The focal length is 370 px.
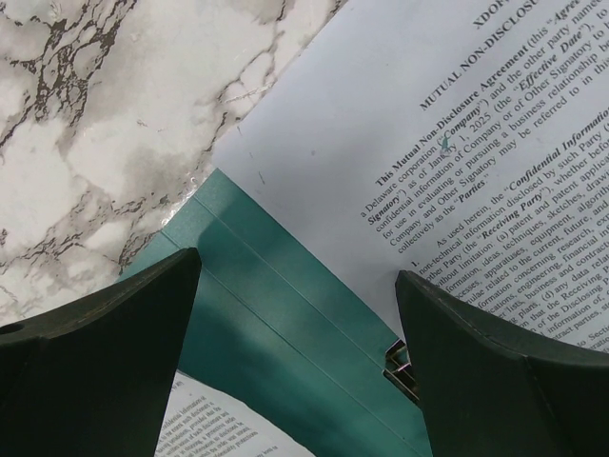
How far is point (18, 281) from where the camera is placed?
0.17 metres

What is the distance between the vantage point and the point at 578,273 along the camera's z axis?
0.468 ft

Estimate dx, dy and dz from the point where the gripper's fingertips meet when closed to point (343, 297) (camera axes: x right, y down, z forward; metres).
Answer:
(0.021, 0.008, 0.008)

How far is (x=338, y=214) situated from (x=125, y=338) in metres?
0.08

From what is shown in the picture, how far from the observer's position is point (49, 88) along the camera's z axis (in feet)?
0.46

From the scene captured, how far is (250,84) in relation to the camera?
0.13 meters

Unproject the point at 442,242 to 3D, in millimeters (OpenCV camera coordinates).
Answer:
(53, 4, 144)

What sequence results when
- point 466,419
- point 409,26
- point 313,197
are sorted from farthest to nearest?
point 313,197 > point 409,26 > point 466,419

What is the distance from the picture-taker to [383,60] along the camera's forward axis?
126 millimetres

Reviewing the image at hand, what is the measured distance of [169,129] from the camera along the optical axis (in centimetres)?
14.1

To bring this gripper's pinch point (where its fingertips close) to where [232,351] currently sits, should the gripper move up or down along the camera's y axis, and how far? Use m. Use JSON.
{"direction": "down", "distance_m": 0.036}

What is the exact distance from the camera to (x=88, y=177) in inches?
5.92

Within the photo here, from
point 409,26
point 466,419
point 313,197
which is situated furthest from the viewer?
point 313,197

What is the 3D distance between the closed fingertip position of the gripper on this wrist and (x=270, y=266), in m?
0.01

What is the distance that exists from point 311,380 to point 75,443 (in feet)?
0.37

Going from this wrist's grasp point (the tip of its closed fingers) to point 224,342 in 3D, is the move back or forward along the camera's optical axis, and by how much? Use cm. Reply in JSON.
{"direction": "forward", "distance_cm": 2.1}

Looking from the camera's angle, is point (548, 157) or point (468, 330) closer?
point (468, 330)

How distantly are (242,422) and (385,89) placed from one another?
0.16 meters

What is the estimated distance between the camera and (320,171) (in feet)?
0.46

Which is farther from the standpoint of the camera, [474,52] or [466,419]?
[474,52]

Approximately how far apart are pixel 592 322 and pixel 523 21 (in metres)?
0.12

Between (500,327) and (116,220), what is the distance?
14.6 cm

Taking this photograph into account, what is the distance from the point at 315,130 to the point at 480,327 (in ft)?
0.28

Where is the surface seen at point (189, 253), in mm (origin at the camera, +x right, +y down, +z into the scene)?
(-48, 8, 151)

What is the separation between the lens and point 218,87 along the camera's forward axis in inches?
5.31

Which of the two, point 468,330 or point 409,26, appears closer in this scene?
point 468,330

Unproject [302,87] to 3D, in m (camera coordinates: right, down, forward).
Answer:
(-0.002, -0.052, 0.132)
